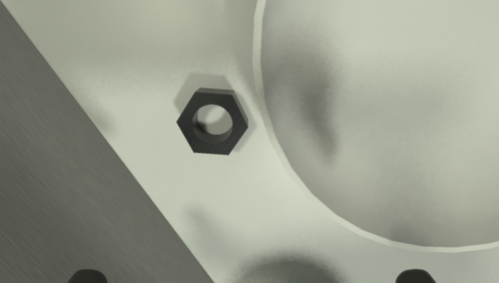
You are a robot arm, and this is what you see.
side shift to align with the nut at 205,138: 1.0 inches left
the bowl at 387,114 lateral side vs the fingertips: right
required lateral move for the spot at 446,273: right
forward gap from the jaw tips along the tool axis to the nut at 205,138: 2.7 inches
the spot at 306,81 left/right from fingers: 1.1 inches right
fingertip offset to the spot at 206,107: 1.0 inches left; 1.7 inches up; 3.2 inches forward
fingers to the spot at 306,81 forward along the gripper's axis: 2.6 inches
